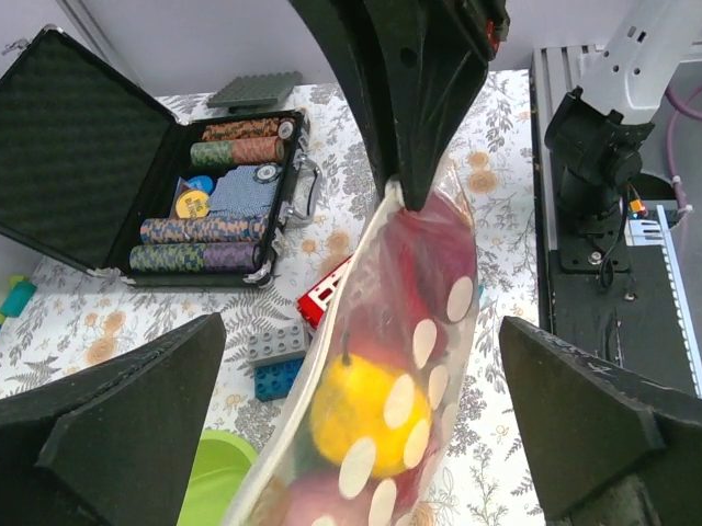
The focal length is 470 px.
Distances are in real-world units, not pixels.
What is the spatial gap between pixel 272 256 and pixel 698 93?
60.1 cm

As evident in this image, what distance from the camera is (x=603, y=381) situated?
0.289 ft

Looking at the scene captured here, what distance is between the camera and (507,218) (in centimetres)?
57.2

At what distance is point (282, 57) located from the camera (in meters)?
0.82

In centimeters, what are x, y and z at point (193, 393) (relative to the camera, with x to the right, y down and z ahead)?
(-4.1, 3.4, 12.4)

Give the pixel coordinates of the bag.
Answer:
(415,329)

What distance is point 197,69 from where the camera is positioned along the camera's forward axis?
2.850 feet

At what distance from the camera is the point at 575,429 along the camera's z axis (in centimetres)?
9.4

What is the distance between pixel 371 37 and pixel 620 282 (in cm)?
42.5

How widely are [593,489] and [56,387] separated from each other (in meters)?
0.10

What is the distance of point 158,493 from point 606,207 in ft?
1.75

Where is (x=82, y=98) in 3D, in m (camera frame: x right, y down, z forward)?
(-0.369, -0.227, 0.659)

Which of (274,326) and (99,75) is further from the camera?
(99,75)

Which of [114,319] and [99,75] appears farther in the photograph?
[99,75]

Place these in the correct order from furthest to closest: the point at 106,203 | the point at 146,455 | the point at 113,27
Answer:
the point at 113,27 > the point at 106,203 > the point at 146,455

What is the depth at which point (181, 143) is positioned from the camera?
0.74 meters

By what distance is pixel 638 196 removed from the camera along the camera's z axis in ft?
1.80

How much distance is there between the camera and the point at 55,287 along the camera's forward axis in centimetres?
67.9
